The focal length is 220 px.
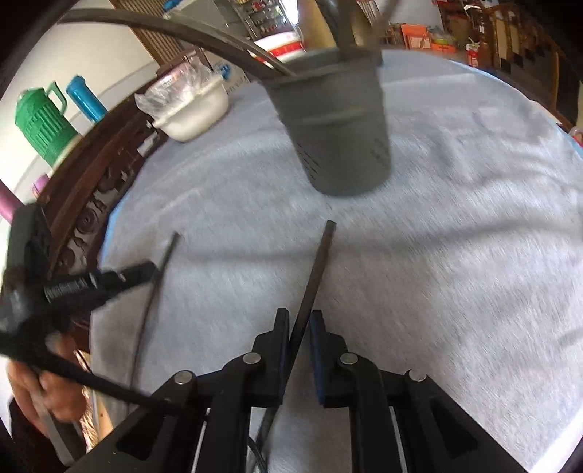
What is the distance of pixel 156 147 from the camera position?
0.516 metres

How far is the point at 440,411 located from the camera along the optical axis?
4.7 centimetres

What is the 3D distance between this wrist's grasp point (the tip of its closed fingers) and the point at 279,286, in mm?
26

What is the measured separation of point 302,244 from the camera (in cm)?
15.6

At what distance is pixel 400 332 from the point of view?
106 millimetres

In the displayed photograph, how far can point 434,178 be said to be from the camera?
141 mm

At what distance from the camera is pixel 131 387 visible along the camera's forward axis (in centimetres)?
14.4

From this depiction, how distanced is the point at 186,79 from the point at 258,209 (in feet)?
1.163

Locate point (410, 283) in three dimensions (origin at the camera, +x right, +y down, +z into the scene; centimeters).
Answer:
(6.6, 1.6, 11.5)

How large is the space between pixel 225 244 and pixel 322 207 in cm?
8.7

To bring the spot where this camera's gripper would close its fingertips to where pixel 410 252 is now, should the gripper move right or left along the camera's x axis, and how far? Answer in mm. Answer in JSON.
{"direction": "right", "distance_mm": 69}

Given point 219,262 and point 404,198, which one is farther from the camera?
point 219,262

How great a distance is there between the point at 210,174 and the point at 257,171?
82 millimetres

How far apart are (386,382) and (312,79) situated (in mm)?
135

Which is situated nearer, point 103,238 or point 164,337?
point 164,337

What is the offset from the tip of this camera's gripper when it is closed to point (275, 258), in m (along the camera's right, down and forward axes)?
(-0.015, -0.035, 0.029)

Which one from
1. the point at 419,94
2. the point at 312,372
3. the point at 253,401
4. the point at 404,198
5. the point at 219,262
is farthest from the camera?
the point at 419,94

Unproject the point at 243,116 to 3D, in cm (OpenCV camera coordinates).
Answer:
(-9.2, -24.9, 33.6)

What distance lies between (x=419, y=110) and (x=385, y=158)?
0.133 metres

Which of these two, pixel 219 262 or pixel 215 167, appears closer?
pixel 219 262

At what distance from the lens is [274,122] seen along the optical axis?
274mm

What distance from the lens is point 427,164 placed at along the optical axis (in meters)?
0.149

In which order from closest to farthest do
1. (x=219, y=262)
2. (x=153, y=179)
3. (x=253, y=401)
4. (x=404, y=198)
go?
(x=253, y=401) → (x=404, y=198) → (x=219, y=262) → (x=153, y=179)

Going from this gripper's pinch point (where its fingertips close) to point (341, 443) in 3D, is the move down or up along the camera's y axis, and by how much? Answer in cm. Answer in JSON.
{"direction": "down", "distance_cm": 6.3}

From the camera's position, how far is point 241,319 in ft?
0.474

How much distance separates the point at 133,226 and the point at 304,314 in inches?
12.96

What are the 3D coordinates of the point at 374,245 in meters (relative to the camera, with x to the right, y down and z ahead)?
(0.050, -0.007, 0.135)
